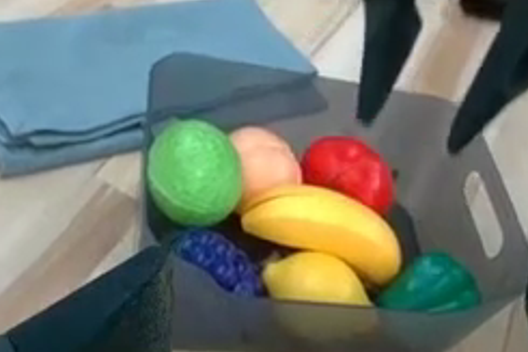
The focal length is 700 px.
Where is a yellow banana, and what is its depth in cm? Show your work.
Pixel: (322, 225)
Opposite edges: (254, 196), (401, 258)
Apparent size = √((401 - 254)² + (258 - 196)²) = 160 px
True size ≈ 8.6 cm
Depth = focal length · true size / apparent size = 700 · 8.6 / 160 = 37.6 cm
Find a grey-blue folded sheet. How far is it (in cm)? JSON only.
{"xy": [126, 80], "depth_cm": 45.4}
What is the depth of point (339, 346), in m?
0.357
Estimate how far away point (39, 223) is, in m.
0.372
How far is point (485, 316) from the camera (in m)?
0.344
